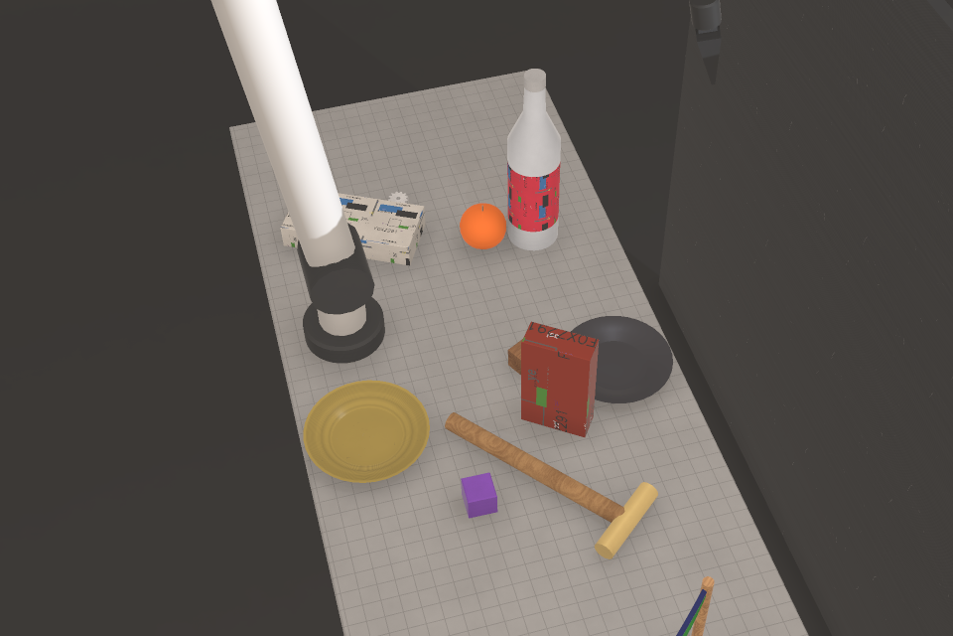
The actual distance between the box at 558,379 and the bottle at 533,170 is close to 0.34 metres.
The z-distance from the camera to the plate at 627,358 is 1.86 metres.
The plate at 627,358 and the hammer at 564,485 are 0.25 metres apart.
In the real scene, the point at 461,224 and the point at 485,226 are separated by 0.04 metres, point to point.
The actual distance between the point at 329,429 and the point at 816,186 is close to 0.79 metres.
The camera sees the box at 558,379 at a depth of 1.71 metres.
The bottle at 533,170 lies at roughly 1.88 metres from the camera.
For the hammer at 564,485 versus the point at 485,226, closer to the camera is the hammer at 564,485.
